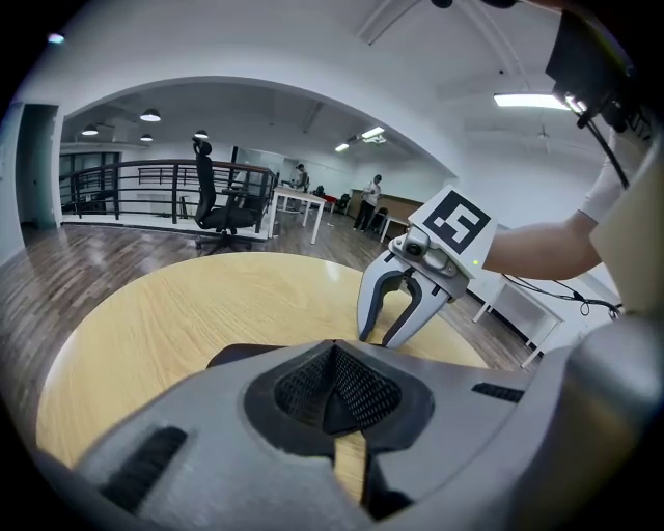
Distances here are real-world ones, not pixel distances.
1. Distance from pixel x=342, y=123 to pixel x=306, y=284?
602.6 centimeters
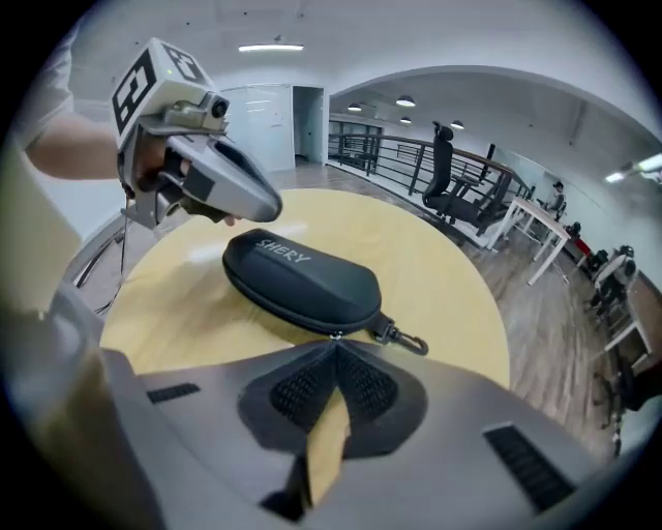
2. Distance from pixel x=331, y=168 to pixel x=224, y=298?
474.2 centimeters
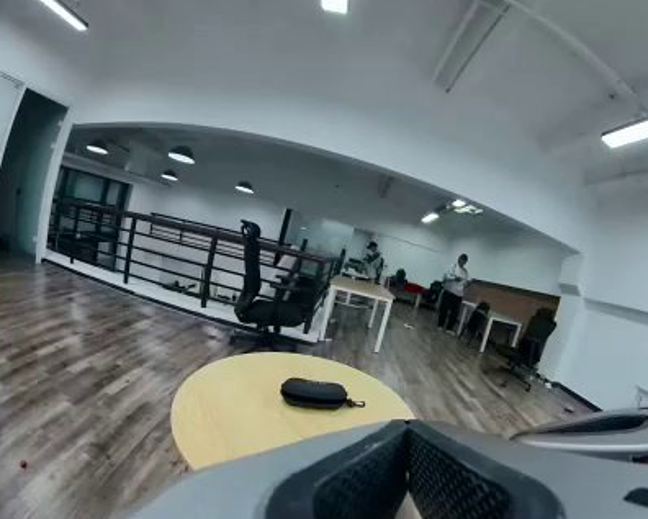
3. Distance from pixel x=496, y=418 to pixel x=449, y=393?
54.2 centimeters
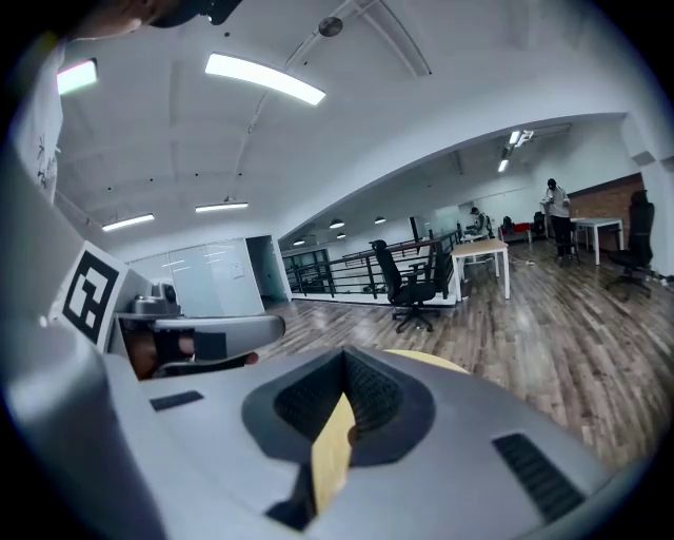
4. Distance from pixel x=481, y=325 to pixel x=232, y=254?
551.8 centimeters
